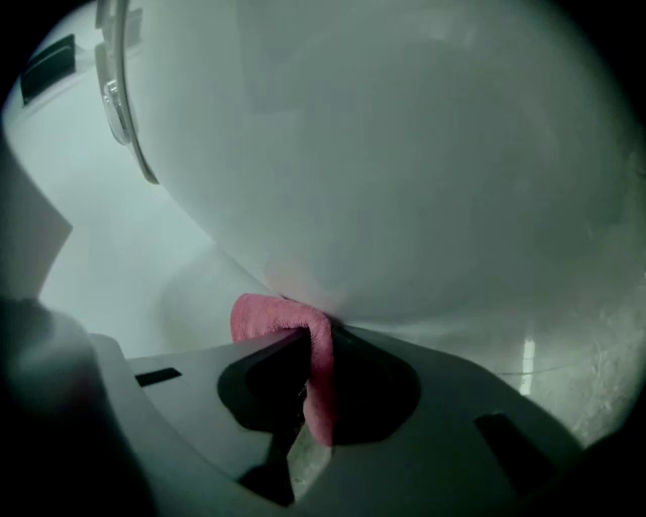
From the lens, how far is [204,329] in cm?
17.4

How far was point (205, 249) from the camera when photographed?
197 mm

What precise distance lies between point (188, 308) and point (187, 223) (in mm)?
123

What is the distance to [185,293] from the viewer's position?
0.545 ft

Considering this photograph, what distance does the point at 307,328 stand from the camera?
0.100 m

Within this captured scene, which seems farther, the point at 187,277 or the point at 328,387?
the point at 187,277

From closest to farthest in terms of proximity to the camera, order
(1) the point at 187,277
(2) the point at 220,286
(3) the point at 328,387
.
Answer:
(3) the point at 328,387 < (1) the point at 187,277 < (2) the point at 220,286

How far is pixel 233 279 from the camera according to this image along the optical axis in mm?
221

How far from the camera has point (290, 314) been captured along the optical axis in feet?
0.351

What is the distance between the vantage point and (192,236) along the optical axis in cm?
18.5

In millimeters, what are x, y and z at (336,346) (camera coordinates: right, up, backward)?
(8, -63, -95)

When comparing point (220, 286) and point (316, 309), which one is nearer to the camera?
point (316, 309)

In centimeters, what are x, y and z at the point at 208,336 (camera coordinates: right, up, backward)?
(-16.8, -11.9, -17.6)

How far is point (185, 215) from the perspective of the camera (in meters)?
0.179

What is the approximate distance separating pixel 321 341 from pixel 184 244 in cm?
22.7

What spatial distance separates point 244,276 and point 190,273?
8.4 cm

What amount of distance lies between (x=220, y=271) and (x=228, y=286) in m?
0.027
